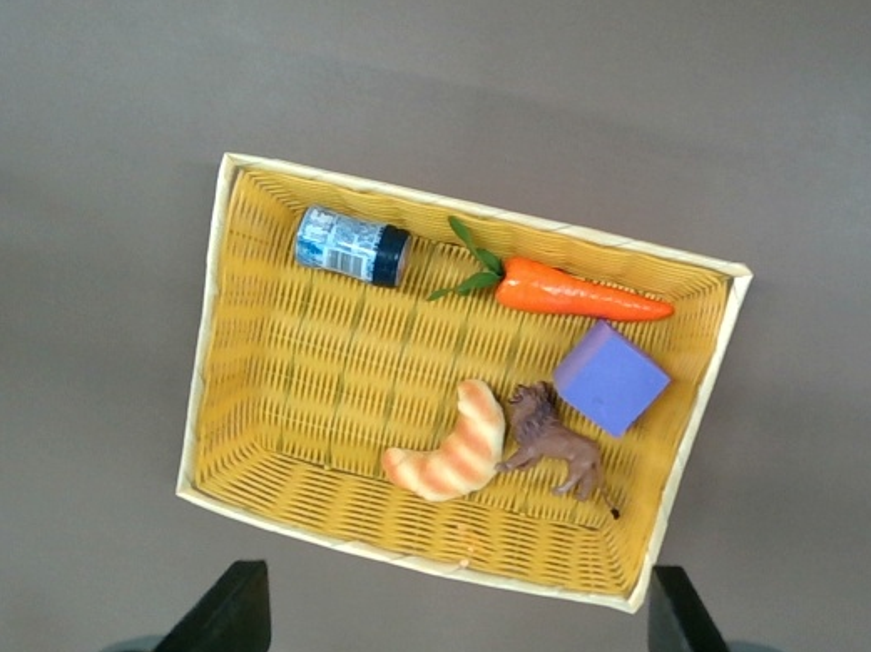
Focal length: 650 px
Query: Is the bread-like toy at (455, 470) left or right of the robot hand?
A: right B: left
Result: B: left
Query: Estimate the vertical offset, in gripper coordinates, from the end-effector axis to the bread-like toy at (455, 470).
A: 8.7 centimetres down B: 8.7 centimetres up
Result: A: 8.7 centimetres down
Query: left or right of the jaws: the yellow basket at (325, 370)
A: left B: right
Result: A: left
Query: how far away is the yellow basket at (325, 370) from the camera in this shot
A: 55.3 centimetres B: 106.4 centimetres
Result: A: 55.3 centimetres
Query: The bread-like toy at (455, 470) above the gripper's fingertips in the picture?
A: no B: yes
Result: B: yes
